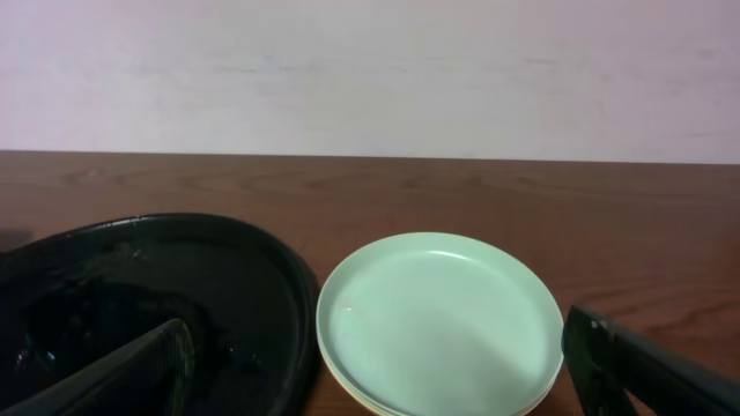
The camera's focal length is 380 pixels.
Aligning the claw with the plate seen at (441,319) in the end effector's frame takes 6.0 centimeters to the right and 14.1 centimeters down.
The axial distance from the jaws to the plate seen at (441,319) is 17.0 centimeters.
